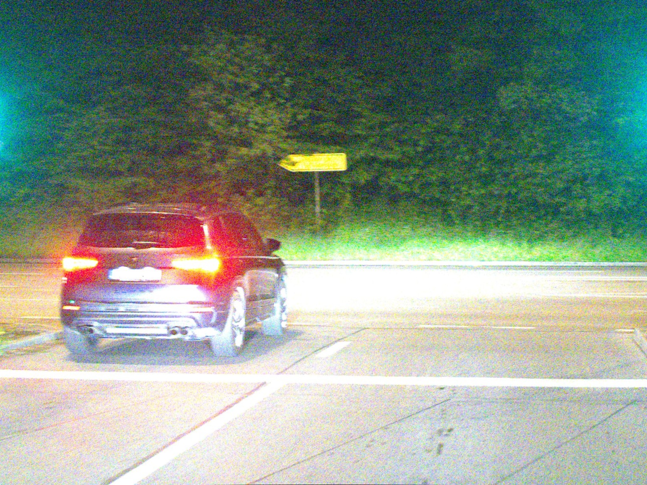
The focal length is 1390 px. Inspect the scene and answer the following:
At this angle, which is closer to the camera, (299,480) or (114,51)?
(299,480)

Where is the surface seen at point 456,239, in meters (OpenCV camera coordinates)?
(3.78, -0.07, 39.32)

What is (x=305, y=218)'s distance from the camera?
42337mm

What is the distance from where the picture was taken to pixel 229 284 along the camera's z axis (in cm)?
1324

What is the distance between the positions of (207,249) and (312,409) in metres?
3.30

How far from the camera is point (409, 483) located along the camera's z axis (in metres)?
7.96

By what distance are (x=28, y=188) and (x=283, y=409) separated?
36.4 m

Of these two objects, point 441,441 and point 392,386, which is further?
point 392,386

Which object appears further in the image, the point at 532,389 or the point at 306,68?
the point at 306,68

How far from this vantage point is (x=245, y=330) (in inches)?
554

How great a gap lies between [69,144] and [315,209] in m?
8.64

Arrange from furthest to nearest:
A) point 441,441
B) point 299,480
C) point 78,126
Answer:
point 78,126 > point 441,441 > point 299,480

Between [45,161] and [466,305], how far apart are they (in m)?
25.1

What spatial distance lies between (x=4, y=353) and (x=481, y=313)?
8.90 metres

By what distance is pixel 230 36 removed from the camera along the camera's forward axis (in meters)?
44.3

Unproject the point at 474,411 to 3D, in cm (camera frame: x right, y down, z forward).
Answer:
(115, 128, 1059)

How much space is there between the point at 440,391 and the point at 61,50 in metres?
35.8

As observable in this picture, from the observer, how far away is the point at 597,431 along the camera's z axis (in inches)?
392

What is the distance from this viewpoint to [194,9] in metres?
44.7

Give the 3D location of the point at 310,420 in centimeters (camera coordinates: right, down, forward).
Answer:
(-9, 129, 1010)

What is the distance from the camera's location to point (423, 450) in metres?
8.94

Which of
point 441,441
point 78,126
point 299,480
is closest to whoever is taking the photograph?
point 299,480

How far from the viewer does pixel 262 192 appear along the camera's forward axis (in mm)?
42614
